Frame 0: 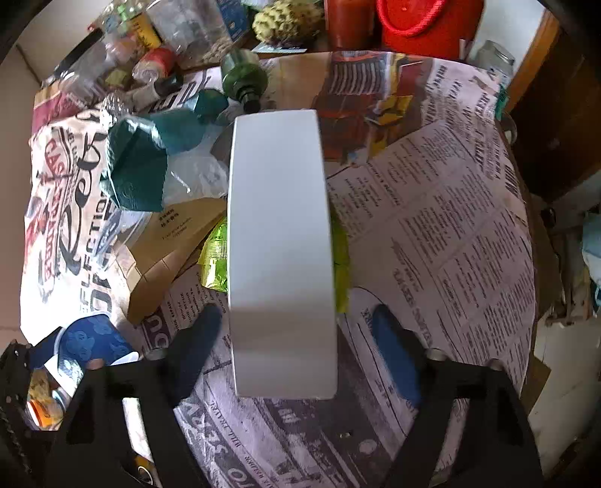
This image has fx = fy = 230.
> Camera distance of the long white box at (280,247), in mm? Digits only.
108
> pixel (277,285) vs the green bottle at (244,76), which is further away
green bottle at (244,76)
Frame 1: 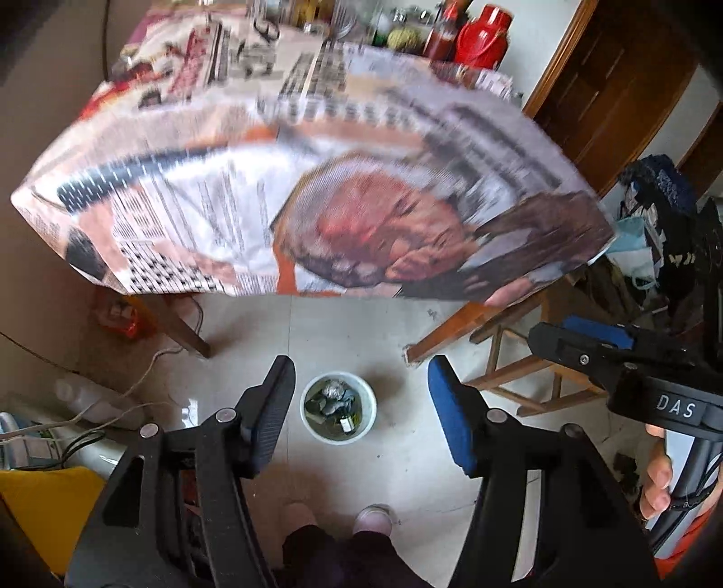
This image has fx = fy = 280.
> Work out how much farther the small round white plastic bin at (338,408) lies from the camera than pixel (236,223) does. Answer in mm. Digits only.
452
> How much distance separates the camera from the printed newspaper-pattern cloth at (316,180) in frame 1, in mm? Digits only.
186
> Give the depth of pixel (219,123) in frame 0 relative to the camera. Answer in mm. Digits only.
135
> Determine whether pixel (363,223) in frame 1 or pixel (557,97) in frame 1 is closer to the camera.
pixel (363,223) in frame 1
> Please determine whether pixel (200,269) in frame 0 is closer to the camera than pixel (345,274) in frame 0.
No
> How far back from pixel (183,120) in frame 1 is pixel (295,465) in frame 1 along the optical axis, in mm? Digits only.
494
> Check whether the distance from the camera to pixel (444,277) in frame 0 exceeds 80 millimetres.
Yes
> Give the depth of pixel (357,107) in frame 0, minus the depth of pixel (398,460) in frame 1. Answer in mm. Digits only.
-567
